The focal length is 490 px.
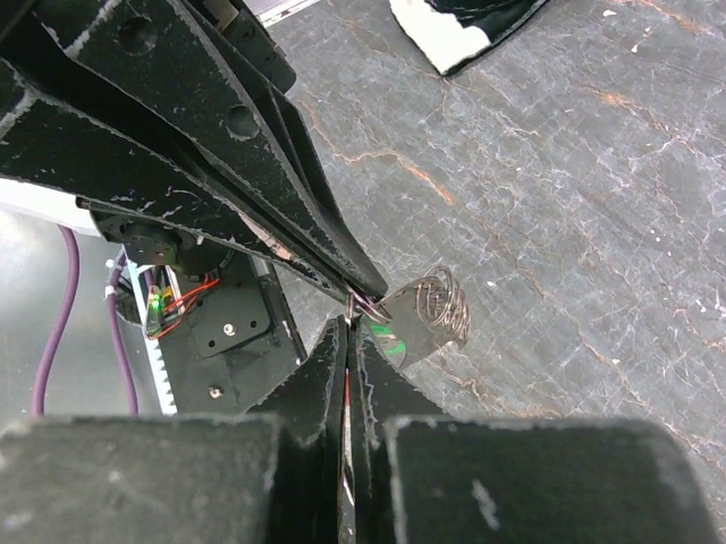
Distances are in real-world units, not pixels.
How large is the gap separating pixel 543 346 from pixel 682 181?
0.576ft

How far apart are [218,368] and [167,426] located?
1.313 ft

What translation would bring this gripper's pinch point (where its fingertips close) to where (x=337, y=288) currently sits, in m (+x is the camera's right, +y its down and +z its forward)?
(-0.004, -0.012, 0.011)

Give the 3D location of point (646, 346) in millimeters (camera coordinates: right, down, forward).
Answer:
(206, 54, 359)

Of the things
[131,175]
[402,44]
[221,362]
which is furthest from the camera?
[402,44]

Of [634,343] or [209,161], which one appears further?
[634,343]

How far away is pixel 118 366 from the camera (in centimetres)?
43.2

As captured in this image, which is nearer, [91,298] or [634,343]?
[634,343]

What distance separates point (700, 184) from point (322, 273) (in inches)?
14.65

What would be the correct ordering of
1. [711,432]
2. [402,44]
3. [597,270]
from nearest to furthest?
[711,432]
[597,270]
[402,44]

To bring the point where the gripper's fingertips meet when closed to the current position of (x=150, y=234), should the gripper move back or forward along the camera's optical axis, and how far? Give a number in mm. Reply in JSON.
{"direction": "forward", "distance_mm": 172}

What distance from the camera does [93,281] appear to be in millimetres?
466

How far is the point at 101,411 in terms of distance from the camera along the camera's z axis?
0.420 metres

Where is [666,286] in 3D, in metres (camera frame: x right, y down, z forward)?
(0.228, 0.011, 0.370)

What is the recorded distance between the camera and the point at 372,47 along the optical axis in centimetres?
49.8

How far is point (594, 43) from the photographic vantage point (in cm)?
44.9

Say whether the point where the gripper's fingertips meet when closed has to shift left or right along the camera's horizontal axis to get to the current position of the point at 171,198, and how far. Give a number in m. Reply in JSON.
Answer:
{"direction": "left", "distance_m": 0.045}

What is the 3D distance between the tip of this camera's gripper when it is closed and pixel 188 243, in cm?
23.3

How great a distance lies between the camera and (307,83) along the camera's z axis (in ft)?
1.636

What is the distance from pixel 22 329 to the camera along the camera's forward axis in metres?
0.463

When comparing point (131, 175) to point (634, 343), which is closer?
point (131, 175)

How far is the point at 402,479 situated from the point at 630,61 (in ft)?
1.669

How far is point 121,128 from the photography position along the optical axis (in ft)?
0.352

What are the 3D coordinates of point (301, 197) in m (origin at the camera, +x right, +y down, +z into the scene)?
(-0.018, -0.021, 0.139)

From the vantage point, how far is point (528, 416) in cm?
35.9

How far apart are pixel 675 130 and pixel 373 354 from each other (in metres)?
0.416

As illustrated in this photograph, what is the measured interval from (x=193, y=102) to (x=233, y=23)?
4.1 centimetres
